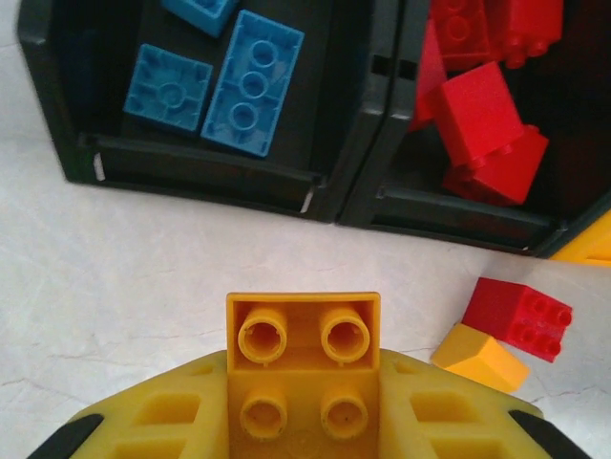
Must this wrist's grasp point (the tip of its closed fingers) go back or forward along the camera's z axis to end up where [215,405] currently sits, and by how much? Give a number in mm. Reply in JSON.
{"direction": "back", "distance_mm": 27}

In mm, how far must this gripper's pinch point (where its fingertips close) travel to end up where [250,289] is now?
114

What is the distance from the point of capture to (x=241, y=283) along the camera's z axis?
202 millimetres

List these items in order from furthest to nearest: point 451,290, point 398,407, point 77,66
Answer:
point 451,290
point 77,66
point 398,407

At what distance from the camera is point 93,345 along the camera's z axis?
0.189 meters

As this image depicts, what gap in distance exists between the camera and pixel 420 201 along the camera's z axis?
171mm

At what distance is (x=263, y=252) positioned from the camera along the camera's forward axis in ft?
0.671

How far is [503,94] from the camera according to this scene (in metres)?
0.174

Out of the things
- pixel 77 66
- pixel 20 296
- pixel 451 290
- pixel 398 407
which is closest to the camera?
pixel 398 407

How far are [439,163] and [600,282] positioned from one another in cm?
13.8

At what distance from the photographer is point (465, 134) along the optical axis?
17.0 centimetres

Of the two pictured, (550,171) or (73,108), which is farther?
(550,171)

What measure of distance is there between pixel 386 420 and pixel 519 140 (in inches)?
7.11

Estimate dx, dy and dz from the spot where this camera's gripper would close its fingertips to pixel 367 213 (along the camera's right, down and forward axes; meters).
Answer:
(0.030, -0.043, 0.080)

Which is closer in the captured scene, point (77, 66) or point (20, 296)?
point (77, 66)

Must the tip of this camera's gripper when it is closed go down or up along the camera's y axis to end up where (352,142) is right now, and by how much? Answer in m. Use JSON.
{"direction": "up", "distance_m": 0.069}

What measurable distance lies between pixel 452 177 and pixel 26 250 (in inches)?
8.89

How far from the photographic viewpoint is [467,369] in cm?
20.0

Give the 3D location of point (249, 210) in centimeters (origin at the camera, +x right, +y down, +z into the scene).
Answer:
(-2.7, -1.1, 20.3)

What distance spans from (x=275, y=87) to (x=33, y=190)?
0.130m

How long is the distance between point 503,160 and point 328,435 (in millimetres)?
171

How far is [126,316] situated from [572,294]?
0.269m

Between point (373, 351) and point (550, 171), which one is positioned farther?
point (550, 171)

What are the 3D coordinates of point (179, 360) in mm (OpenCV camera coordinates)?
(-63, 68, 197)

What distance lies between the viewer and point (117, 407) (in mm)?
64

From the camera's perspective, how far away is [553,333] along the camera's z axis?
19.1cm

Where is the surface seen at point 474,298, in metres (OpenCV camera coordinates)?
(0.105, 0.041, 0.223)
